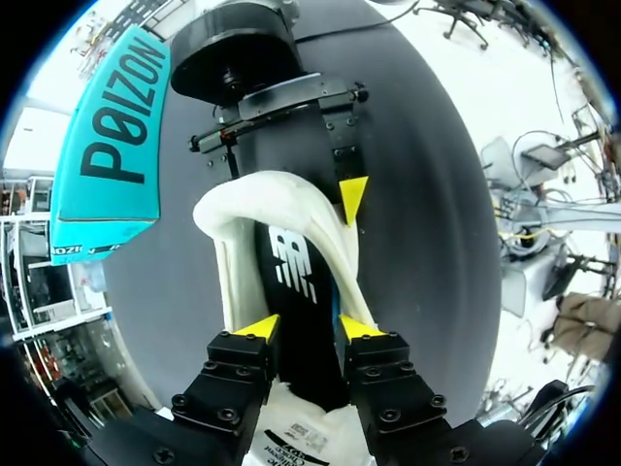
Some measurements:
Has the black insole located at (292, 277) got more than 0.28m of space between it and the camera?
No

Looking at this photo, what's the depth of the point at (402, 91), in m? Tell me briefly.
0.160m, roughly.

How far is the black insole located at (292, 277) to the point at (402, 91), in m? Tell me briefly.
approx 0.214m

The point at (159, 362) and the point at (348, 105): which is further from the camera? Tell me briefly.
That would be the point at (159, 362).

